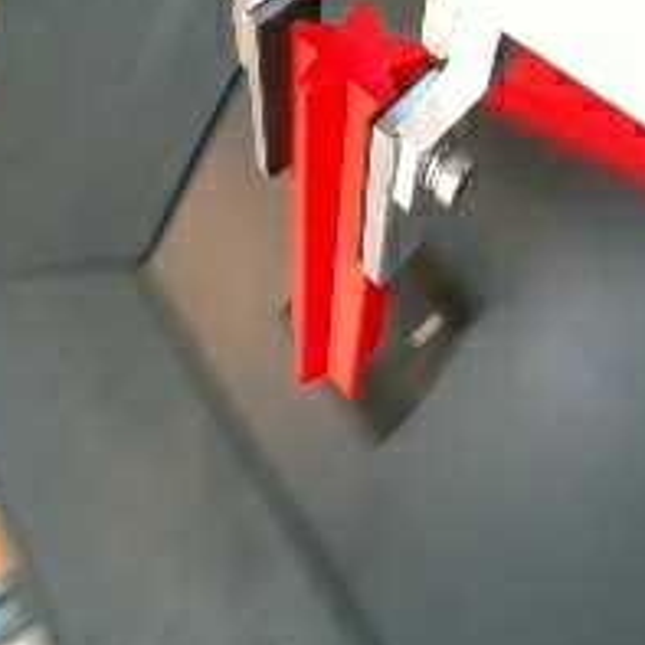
Between pixel (181,181) and pixel (538,175), the nearer to the camera turns out to be pixel (538,175).
Pixel (466,532) lies at a distance from pixel (181,181) of about thirty-seven centimetres.
The real-world distance between pixel (211,211) and pixel (594,381) is approximately thirty-six centimetres.
The picture puts pixel (597,122) at a depth of thirty-one centimetres.
From the viewpoint of this photo, pixel (54,126) is forty-nine centimetres away.
